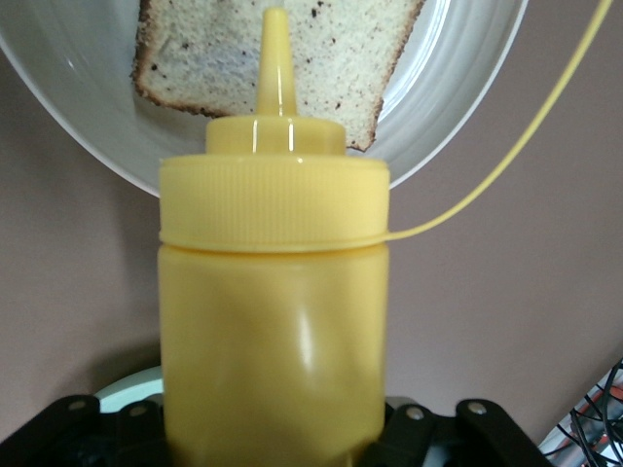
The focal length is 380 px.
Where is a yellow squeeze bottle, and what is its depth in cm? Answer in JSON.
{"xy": [274, 257], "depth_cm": 7.0}
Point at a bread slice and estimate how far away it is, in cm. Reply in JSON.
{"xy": [198, 46], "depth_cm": 14.5}
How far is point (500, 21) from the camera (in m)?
0.16
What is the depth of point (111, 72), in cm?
14.9
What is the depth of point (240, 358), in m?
0.07
